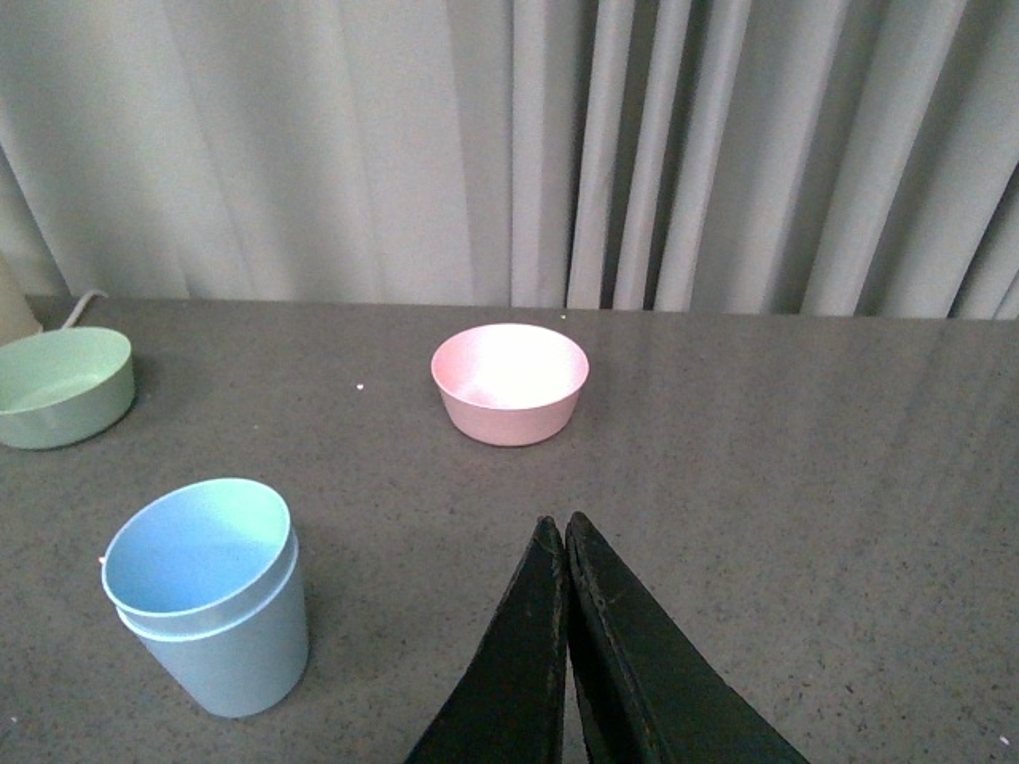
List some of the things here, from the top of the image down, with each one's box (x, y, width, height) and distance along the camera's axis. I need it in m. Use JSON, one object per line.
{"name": "white curtain", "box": [0, 0, 1019, 318], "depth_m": 0.585}
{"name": "pink bowl", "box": [431, 323, 158, 123], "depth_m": 0.537}
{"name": "light green bowl", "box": [0, 328, 135, 121], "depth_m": 0.542}
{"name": "light blue cup", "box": [102, 479, 205, 239], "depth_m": 0.318}

